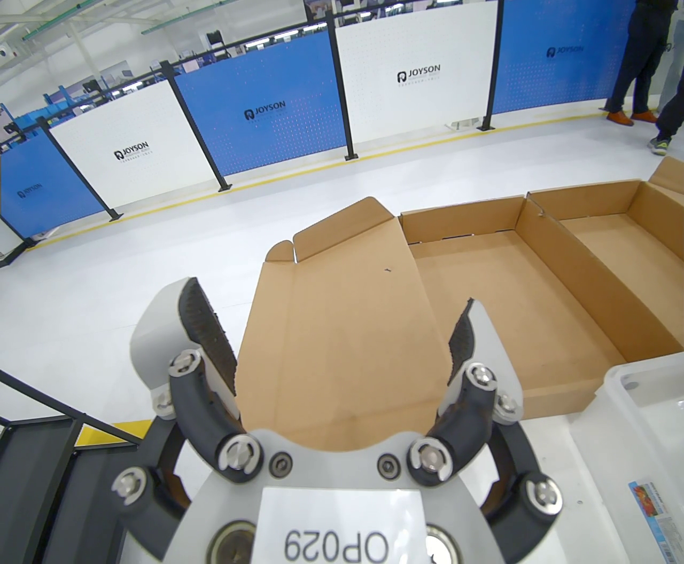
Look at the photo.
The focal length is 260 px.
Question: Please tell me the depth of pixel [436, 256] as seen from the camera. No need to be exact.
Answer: Its depth is about 0.4 m.

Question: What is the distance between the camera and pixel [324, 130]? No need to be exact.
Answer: The camera is 2.7 m from pixel [324, 130].

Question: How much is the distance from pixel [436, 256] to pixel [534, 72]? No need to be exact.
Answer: Around 3.3 m.

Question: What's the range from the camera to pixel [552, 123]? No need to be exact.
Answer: Maybe 2.3 m.

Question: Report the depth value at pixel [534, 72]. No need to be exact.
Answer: I'd estimate 2.3 m.

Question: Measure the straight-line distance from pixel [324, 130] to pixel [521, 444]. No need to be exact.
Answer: I get 3.1 m.

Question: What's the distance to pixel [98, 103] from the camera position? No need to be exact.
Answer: Close to 2.5 m.

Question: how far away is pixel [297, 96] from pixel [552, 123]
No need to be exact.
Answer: approx 2.5 m

